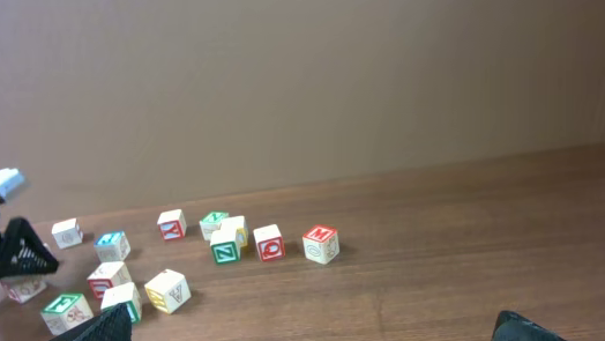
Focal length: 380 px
1. Looking at the picture, what's the actual width of the animal cube at (167, 289)?
[1] 2.5 cm
[2] 0.8 cm
[3] 4.2 cm
[4] 1.4 cm
[3]
